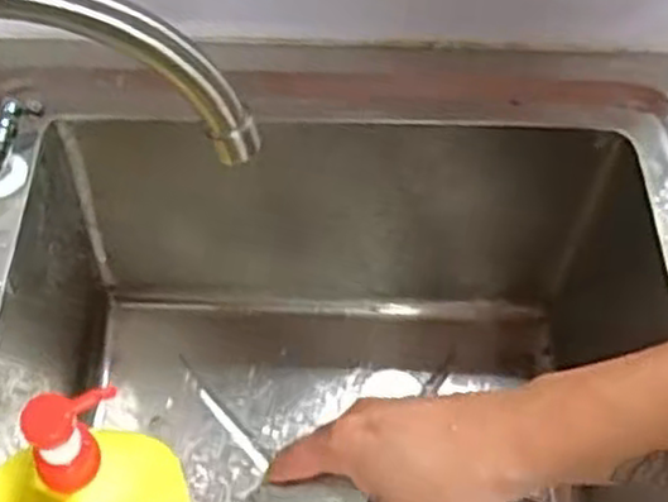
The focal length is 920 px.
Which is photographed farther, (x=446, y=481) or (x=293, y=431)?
(x=293, y=431)

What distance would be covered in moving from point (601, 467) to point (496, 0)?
45.4 cm

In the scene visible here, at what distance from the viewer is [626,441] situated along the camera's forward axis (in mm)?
410

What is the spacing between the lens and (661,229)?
2.253 ft

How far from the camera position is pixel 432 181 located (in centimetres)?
83.6

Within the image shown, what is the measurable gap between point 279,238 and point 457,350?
0.212m

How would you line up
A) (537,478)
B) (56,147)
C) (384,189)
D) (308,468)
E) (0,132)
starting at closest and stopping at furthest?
(537,478) < (308,468) < (0,132) < (56,147) < (384,189)

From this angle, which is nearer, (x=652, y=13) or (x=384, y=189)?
(x=652, y=13)

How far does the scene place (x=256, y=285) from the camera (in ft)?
2.994

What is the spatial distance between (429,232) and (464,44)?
8.48 inches

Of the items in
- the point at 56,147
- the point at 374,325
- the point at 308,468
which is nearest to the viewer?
the point at 308,468

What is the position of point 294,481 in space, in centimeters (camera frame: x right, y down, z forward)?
(-2.0, 11.6, 47.4)

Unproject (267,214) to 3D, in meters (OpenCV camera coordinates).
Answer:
(-0.062, -0.034, 0.843)

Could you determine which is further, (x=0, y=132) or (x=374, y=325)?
(x=374, y=325)

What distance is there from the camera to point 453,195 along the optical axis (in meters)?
0.861

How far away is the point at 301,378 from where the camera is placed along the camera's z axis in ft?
2.868

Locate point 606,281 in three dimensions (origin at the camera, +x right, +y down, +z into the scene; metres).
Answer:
(0.241, 0.026, 0.838)

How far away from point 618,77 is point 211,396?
17.74 inches

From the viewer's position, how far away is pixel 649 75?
73.4cm

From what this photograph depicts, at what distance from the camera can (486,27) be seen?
30.55 inches

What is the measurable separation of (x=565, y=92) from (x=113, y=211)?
0.394 metres

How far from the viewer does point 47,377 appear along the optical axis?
0.751 m

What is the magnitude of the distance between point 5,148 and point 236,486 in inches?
14.08
